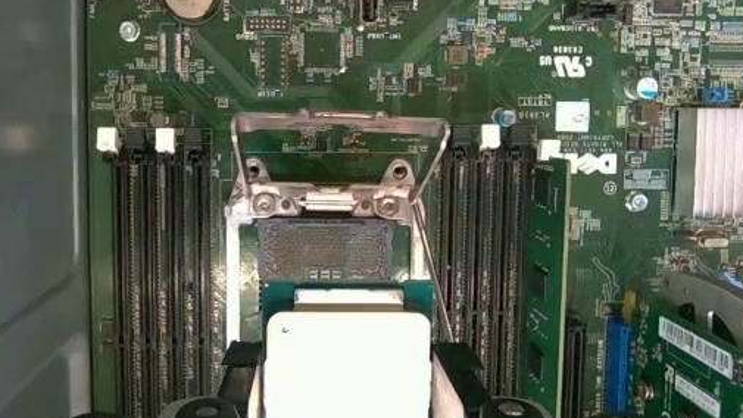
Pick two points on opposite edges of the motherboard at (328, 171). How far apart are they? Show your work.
Actual size ≈ 23.3 cm
Opposite edges: (88, 169), (709, 176)
Apparent size = √((709 - 88)² + (176 - 169)²) = 621 px
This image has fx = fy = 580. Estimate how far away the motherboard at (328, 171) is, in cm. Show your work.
Distance = focal length × actual size / apparent size = 580 × 23.3 / 621 = 21.8 cm
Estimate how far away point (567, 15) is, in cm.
22.2
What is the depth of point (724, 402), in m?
0.17
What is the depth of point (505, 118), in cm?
21.7
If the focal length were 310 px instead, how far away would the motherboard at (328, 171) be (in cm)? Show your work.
Distance = focal length × actual size / apparent size = 310 × 23.3 / 621 = 11.6 cm
